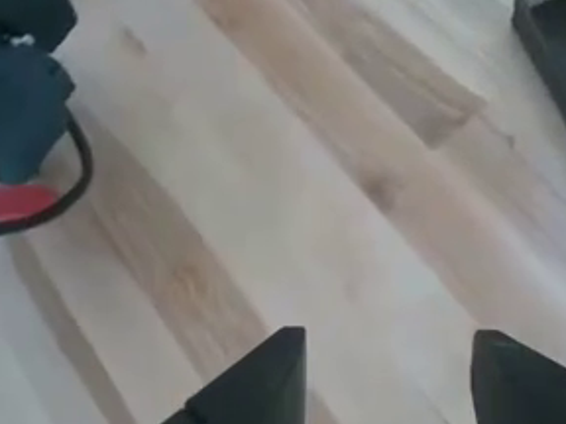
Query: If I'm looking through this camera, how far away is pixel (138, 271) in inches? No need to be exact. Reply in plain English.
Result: It's 15 in away.
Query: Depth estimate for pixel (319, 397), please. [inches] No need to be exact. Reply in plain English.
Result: Roughly 13 in.
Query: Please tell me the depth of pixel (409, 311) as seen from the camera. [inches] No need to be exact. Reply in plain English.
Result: Somewhere near 13 in.
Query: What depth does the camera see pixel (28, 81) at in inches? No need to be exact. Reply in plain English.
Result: Looks like 12 in.
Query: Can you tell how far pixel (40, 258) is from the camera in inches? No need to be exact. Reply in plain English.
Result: Its depth is about 16 in.
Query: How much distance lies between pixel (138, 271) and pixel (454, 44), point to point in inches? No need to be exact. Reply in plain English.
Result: approx 9 in
